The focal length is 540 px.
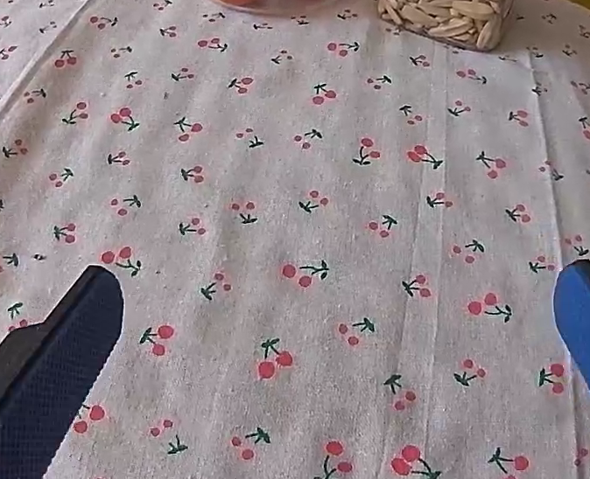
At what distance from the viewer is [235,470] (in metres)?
0.184

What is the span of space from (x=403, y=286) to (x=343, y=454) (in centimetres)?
7.8

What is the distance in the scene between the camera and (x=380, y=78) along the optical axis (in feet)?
0.991

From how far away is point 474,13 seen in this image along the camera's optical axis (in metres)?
0.300

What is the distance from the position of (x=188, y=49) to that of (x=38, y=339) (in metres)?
0.260

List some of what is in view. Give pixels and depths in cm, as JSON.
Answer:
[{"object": "cherry-print tablecloth", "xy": [263, 156], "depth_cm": 26.6}]

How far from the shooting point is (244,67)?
0.302 metres

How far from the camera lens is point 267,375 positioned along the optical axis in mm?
205

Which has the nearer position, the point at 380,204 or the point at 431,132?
the point at 380,204

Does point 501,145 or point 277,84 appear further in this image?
point 277,84

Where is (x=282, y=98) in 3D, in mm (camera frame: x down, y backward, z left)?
(-77, -290, 7)

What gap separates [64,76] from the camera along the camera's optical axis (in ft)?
0.950

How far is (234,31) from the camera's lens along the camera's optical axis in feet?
1.052

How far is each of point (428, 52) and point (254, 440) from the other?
24.8 cm

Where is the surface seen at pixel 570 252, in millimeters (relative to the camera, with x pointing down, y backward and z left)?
(11, -236, -131)

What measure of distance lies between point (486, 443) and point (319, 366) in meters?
0.071

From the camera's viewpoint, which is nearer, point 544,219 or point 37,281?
point 37,281

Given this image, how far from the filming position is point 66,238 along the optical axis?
235 millimetres
